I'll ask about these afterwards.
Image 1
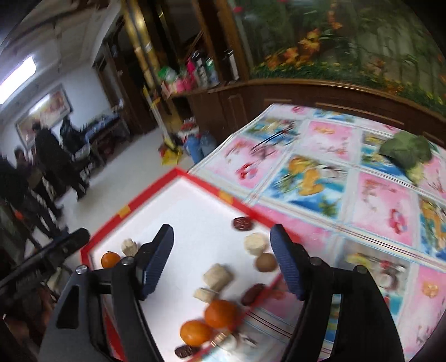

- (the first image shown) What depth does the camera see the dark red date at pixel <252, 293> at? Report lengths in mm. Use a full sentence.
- The scene depth at the dark red date at pixel <252, 293> is 151 mm.
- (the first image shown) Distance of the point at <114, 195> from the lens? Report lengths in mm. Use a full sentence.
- The point at <114, 195> lies at roughly 1921 mm from the camera.
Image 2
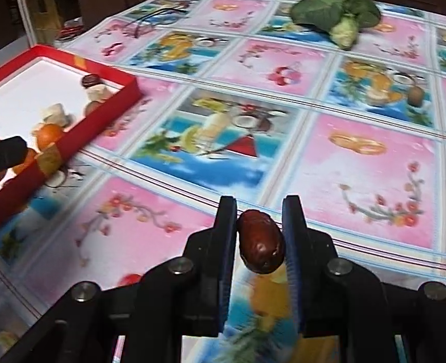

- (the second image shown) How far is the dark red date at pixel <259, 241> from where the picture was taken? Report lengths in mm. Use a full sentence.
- The dark red date at pixel <259, 241> sits 109 mm from the camera.
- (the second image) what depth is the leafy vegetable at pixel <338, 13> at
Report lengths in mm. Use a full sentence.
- The camera sees the leafy vegetable at pixel <338, 13> at a depth of 381 mm.
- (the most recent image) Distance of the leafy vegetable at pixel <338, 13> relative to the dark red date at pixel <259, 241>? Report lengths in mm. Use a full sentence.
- The direct distance between the dark red date at pixel <259, 241> and the leafy vegetable at pixel <338, 13> works out to 403 mm.
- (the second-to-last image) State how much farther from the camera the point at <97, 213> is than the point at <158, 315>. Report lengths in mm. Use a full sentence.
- The extra depth of the point at <97, 213> over the point at <158, 315> is 1593 mm.
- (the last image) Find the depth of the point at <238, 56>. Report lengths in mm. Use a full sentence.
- From the lens, the point at <238, 56> is about 408 mm away.
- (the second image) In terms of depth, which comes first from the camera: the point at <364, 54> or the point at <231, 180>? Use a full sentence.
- In the comparison between the point at <364, 54> and the point at <231, 180>, the closer to the camera is the point at <231, 180>.
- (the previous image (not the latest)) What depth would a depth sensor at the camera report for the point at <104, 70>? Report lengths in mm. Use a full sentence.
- The point at <104, 70> lies at roughly 3060 mm from the camera.
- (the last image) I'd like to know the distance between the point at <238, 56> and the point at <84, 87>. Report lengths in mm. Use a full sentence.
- The estimated distance from the point at <84, 87> to the point at <238, 56> is 212 mm.
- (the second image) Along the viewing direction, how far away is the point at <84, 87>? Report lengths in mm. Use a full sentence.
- The point at <84, 87> lies at roughly 367 mm from the camera.
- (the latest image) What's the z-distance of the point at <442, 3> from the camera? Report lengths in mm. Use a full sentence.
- Measured from the camera, the point at <442, 3> is 852 mm away.
